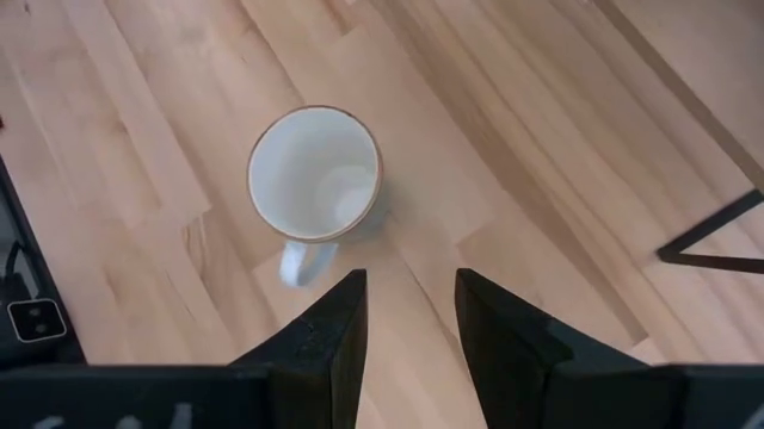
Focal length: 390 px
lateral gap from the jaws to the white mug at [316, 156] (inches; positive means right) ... -2.4
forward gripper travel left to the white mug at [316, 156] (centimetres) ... 21.2
